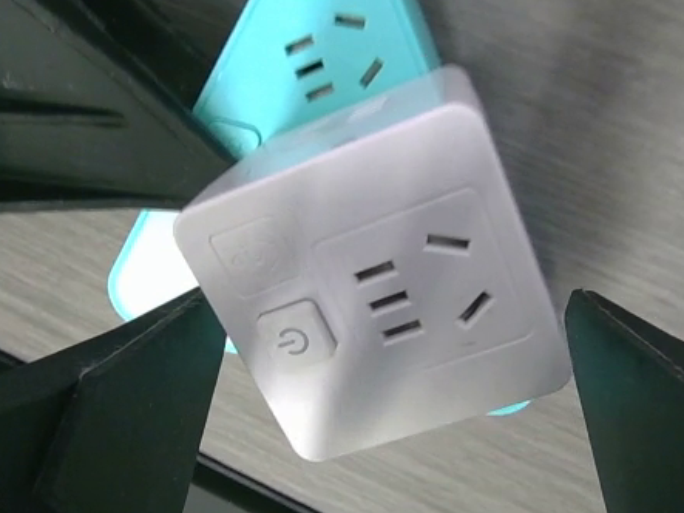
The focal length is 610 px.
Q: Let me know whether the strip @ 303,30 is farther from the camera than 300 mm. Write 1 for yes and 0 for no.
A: 0
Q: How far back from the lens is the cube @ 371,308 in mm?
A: 120 mm
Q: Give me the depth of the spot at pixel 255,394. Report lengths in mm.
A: 256 mm
